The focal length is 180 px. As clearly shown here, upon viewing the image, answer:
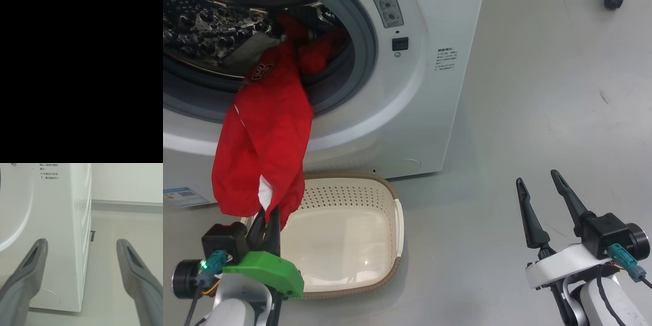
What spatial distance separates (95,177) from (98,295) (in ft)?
1.91

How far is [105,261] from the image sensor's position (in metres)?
0.72

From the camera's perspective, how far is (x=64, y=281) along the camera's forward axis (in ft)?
1.41

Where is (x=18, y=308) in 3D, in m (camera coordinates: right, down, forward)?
(-0.026, 0.026, 0.071)

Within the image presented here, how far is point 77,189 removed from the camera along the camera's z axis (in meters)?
0.31

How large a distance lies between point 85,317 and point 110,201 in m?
0.63

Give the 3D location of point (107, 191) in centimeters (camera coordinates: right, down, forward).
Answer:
(13.2, -27.7, 91.3)

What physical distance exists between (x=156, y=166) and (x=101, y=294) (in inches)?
25.04

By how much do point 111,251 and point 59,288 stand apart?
1.222 feet

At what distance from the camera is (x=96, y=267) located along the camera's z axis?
2.281 feet

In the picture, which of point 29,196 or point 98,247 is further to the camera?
point 98,247

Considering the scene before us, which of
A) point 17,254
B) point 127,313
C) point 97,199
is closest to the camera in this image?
point 17,254

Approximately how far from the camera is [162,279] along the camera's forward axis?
0.64 m

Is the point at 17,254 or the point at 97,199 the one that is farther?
the point at 97,199

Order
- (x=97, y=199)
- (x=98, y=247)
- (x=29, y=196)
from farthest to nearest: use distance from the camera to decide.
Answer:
1. (x=97, y=199)
2. (x=98, y=247)
3. (x=29, y=196)

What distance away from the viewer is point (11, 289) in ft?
0.25

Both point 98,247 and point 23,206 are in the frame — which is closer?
point 23,206

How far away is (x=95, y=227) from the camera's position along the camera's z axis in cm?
91.0

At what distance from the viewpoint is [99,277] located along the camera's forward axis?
65.4 cm

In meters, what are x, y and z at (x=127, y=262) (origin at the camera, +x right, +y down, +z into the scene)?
(0.026, 0.010, 0.102)

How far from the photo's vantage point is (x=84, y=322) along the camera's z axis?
1.714 feet

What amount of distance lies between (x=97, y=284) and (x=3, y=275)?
1.075 feet

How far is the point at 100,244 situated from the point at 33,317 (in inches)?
16.68
